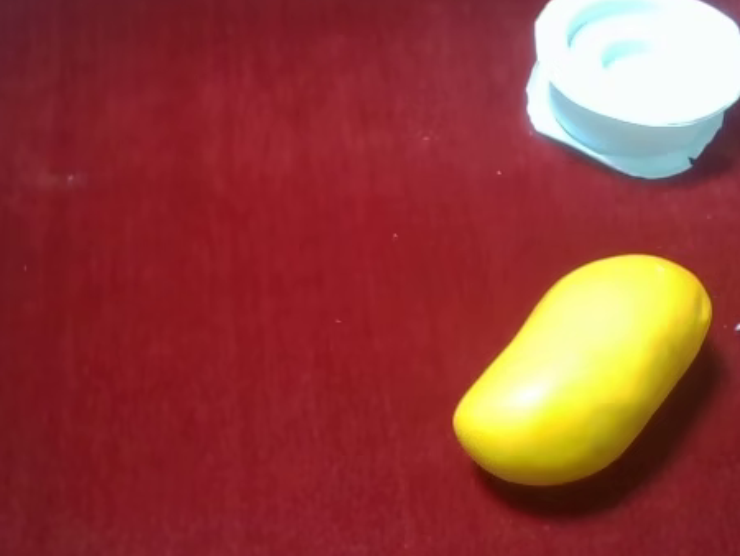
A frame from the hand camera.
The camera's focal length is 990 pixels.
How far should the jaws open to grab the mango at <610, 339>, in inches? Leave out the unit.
2.1

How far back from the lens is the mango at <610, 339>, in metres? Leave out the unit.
0.323

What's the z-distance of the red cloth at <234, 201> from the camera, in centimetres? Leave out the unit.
39.5

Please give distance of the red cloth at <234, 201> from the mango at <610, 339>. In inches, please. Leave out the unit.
6.4

